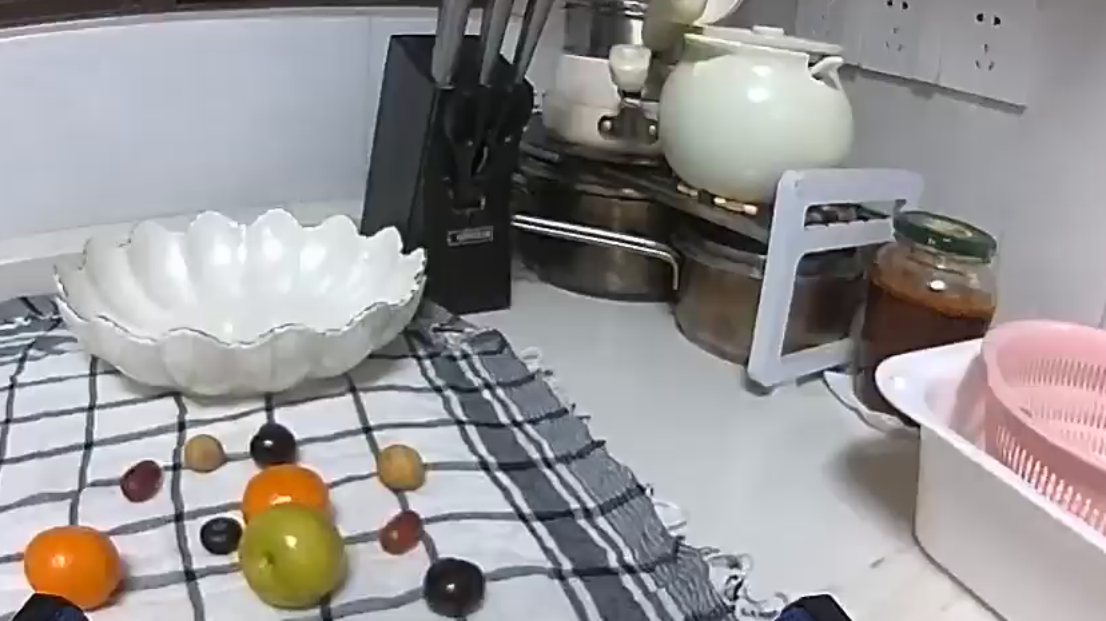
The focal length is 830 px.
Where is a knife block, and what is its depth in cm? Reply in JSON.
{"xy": [445, 143], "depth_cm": 64.1}
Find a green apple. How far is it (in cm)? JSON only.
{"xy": [289, 546], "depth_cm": 35.6}
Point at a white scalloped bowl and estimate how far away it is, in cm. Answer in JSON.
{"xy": [155, 306], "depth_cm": 67.0}
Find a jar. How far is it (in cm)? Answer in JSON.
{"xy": [935, 282], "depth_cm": 50.2}
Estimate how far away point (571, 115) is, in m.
0.72
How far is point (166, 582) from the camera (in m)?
0.38
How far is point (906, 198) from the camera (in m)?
0.58
